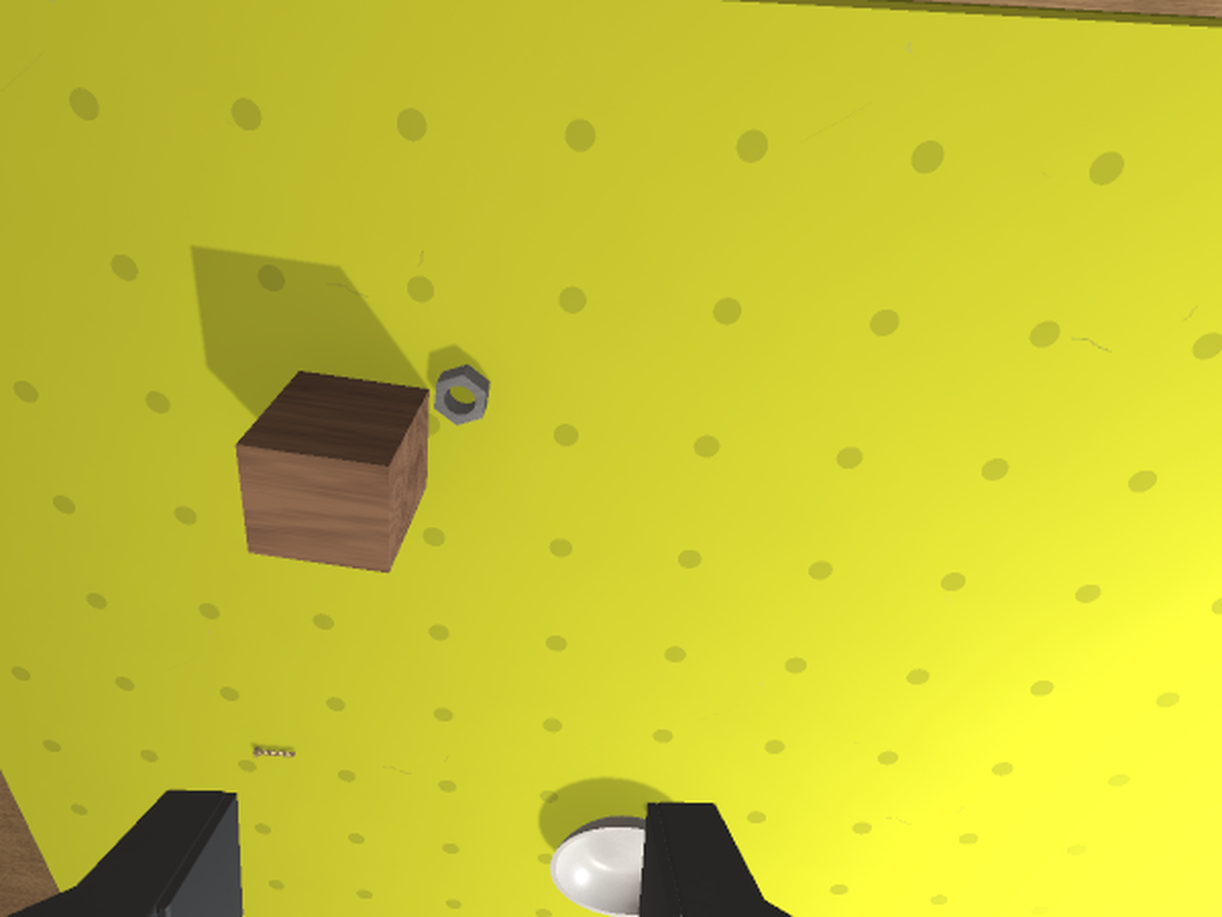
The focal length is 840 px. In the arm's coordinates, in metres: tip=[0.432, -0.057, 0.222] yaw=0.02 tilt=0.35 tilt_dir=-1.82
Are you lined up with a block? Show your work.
Block: at (335, 471)
Going straight down, the gripper lands at: (578, 283)
Offset right in the picture ≈ -0.075 m
Offset up in the picture ≈ -0.052 m
Picture right, in the arm's axes = (cos(yaw), sin(yaw)) = (cos(0.02), sin(0.02)) = (1.000, 0.020)
Picture up, in the arm's axes = (-sin(yaw), cos(yaw)) = (-0.020, 1.000)
Move = offset right × picture right + offset up × picture up = -0.075 × (1.000, 0.020) + (-0.052) × (-0.020, 1.000) = (-0.074, -0.053) m
Target = tip + move = (0.432, -0.057) + (-0.074, -0.053) = (0.358, -0.110) m
Length of the move = √((-0.074)² + (-0.053)²) = 0.091 m
Lined up (within 0.02 m)? 0.091 ≥ 0.02, so no
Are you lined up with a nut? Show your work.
Nut: at (459, 408)
Going straight down, the gripper lands at: (578, 283)
Offset right in the picture ≈ -0.044 m
Offset up in the picture ≈ -0.052 m
Picture right, in the arm's axes = (cos(yaw), sin(yaw)) = (cos(0.02), sin(0.02)) = (1.000, 0.020)
Picture up, in the arm's axes = (-sin(yaw), cos(yaw)) = (-0.020, 1.000)
Move = offset right × picture right + offset up × picture up = -0.044 × (1.000, 0.020) + (-0.052) × (-0.020, 1.000) = (-0.043, -0.053) m
Target = tip + move = (0.432, -0.057) + (-0.043, -0.053) = (0.389, -0.110) m
Length of the move = √((-0.043)² + (-0.053)²) = 0.068 m
Lined up (within 0.02 m)? 0.068 ≥ 0.02, so no
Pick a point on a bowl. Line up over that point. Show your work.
Bowl: at (603, 865)
Going straight down, the gripper lands at: (578, 283)
Offset right in the picture ≈ 0.036 m
Offset up in the picture ≈ -0.338 m
Picture right, in the arm's axes = (cos(yaw), sin(yaw)) = (cos(0.02), sin(0.02)) = (1.000, 0.020)
Picture up, in the arm's axes = (-sin(yaw), cos(yaw)) = (-0.020, 1.000)
Move = offset right × picture right + offset up × picture up = 0.036 × (1.000, 0.020) + (-0.338) × (-0.020, 1.000) = (0.043, -0.337) m
Target = tip + move = (0.432, -0.057) + (0.043, -0.337) = (0.475, -0.394) m
Length of the move = √(0.043² + (-0.337)²) = 0.340 m
Lined up before moving (within 0.02 m)? 0.340 ≥ 0.02, so no
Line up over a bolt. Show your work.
Bolt: at (271, 752)
Going straight down, the gripper lands at: (578, 283)
Offset right in the picture ≈ -0.151 m
Offset up in the picture ≈ -0.274 m
Picture right, in the arm's axes = (cos(yaw), sin(yaw)) = (cos(0.02), sin(0.02)) = (1.000, 0.020)
Picture up, in the arm's axes = (-sin(yaw), cos(yaw)) = (-0.020, 1.000)
Move = offset right × picture right + offset up × picture up = -0.151 × (1.000, 0.020) + (-0.274) × (-0.020, 1.000) = (-0.146, -0.277) m
Target = tip + move = (0.432, -0.057) + (-0.146, -0.277) = (0.286, -0.334) m
Length of the move = √((-0.146)² + (-0.277)²) = 0.313 m
Lined up before moving (within 0.02 m)? 0.313 ≥ 0.02, so no
